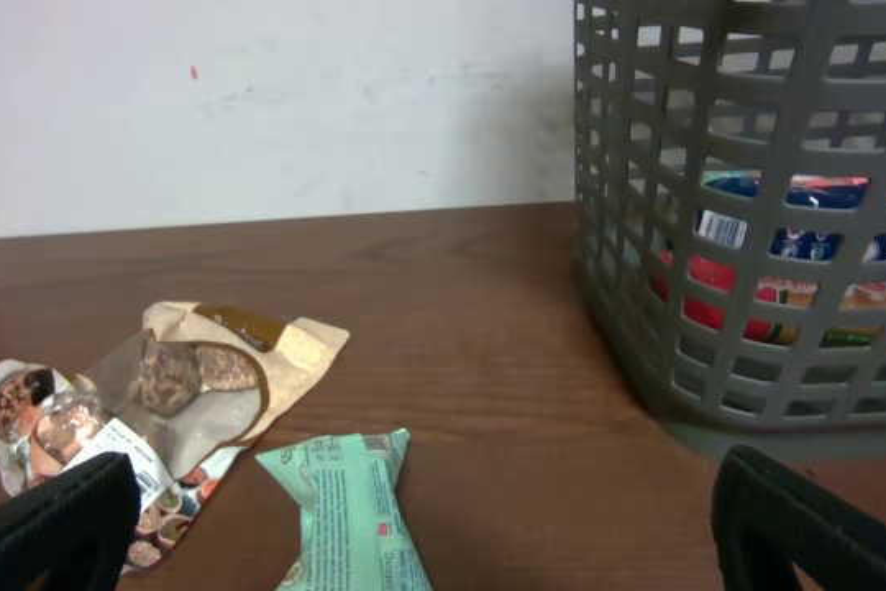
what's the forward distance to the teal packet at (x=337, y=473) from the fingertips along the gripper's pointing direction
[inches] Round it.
About 5 in.
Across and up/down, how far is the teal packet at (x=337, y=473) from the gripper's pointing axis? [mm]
24 mm left; 112 mm down.
